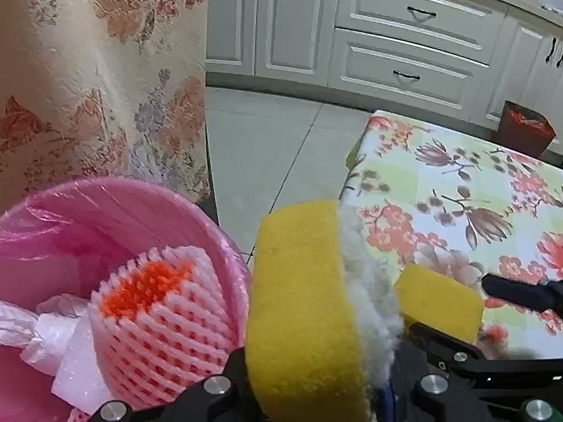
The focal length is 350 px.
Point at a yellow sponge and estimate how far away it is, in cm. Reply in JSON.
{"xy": [304, 353], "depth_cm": 6.8}
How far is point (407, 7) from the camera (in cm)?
125.8
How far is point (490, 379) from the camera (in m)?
0.137
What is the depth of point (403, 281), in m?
0.237
